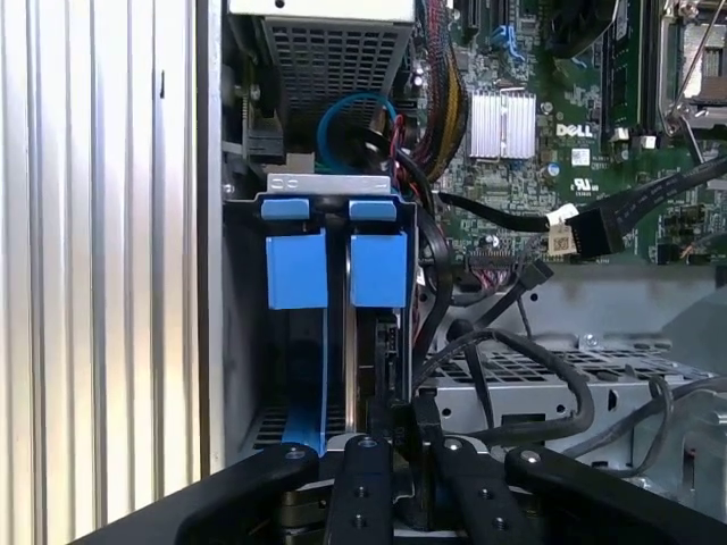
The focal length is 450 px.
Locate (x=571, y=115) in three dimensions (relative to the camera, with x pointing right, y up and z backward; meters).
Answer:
(0.142, 0.111, -0.305)

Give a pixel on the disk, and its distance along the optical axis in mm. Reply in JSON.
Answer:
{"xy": [377, 271], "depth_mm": 163}

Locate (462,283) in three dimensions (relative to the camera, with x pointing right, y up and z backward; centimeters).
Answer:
(6.6, -0.4, -30.3)

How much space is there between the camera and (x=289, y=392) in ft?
0.945

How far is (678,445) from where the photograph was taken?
0.663 feet

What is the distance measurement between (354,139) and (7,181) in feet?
0.782

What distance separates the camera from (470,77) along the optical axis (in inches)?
11.74

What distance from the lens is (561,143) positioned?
30.6 centimetres

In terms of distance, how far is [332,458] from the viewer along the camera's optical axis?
0.118 meters

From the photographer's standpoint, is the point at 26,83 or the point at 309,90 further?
the point at 26,83

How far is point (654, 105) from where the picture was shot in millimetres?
305

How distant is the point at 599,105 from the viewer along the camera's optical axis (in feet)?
1.005

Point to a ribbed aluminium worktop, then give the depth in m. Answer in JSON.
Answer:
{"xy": [103, 274], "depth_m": 0.303}

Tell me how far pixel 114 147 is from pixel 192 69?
0.075 meters

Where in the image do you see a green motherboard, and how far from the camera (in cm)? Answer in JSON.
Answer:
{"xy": [534, 170], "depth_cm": 30.5}

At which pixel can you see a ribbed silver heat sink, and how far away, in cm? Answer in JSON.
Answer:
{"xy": [502, 124], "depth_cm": 29.5}

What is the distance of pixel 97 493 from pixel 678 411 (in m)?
0.356

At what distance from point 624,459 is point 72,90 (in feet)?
1.320

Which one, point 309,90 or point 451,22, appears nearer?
point 309,90

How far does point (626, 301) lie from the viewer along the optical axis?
0.329m

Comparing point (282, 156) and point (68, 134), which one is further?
point (68, 134)
